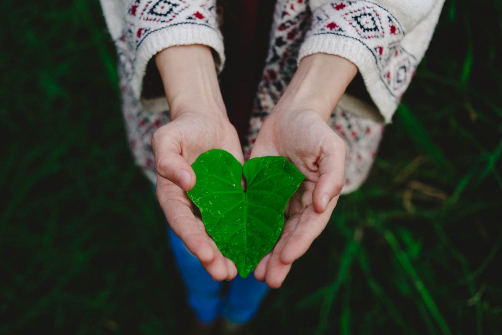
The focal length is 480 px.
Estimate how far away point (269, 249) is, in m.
0.381
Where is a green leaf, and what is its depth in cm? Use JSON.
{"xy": [242, 208], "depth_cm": 40.9}
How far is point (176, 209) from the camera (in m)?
0.373
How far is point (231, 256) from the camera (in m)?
0.380
